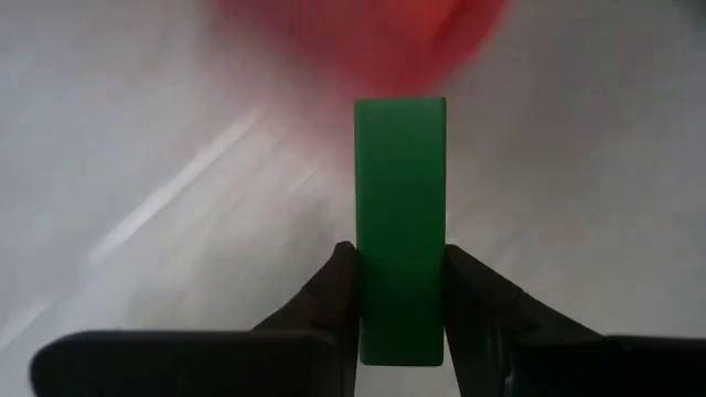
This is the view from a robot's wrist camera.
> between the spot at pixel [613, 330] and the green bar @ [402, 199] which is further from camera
the spot at pixel [613, 330]
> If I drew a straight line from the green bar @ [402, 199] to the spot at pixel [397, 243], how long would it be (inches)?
0.5 inches
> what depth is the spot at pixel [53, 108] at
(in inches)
5.6 inches
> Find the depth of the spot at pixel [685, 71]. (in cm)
27.7 centimeters
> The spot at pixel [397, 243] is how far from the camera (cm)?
9.6 centimeters
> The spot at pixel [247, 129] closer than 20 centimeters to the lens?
yes
